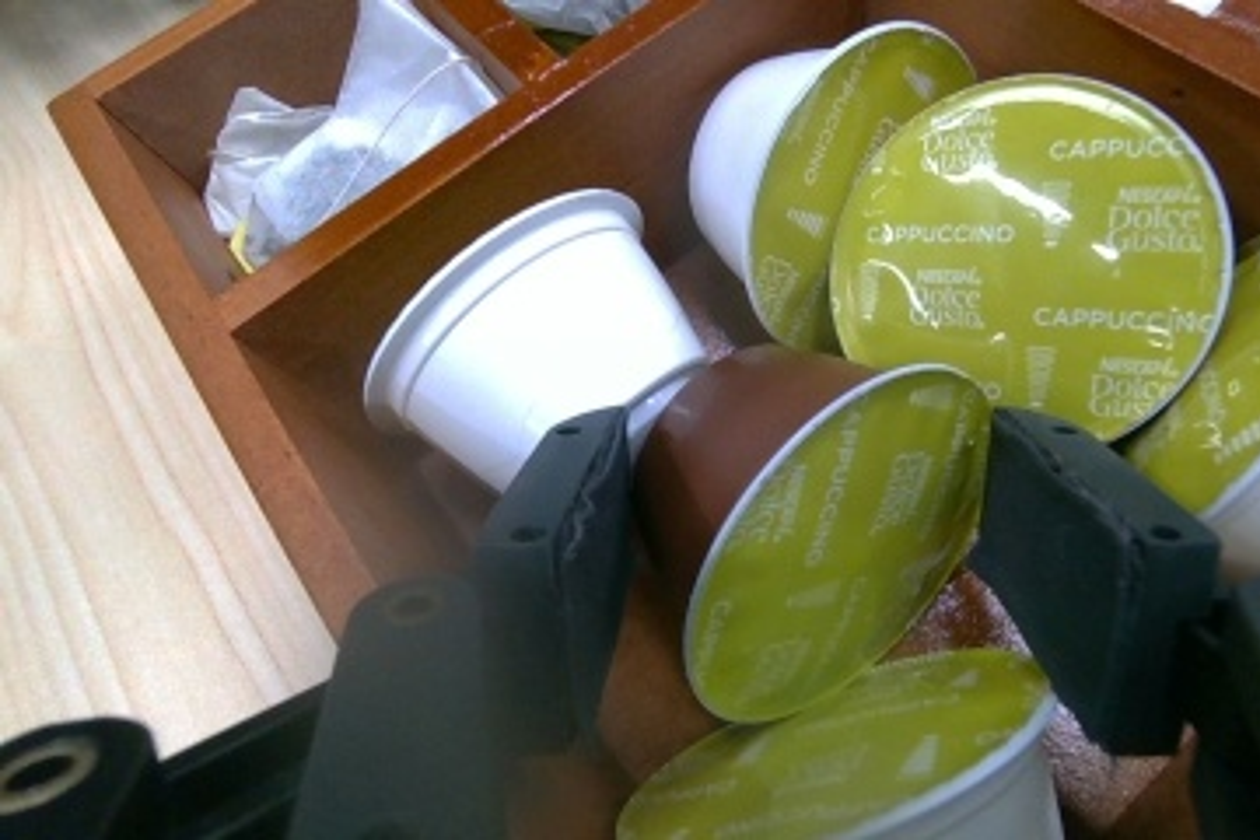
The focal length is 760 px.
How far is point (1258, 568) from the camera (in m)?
0.086
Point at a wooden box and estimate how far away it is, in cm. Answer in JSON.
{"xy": [190, 285], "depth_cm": 10.7}
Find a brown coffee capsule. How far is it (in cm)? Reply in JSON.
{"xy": [824, 526], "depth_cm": 7.9}
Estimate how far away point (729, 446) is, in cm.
7.9
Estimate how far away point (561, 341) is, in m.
0.104
